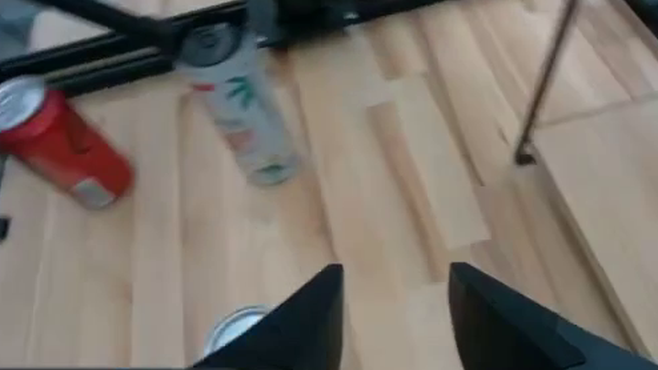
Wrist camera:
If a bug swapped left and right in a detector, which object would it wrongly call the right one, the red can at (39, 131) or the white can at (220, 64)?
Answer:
The red can.
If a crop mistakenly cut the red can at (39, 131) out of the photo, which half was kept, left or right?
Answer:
Right.
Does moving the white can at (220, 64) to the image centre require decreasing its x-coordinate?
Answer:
No.
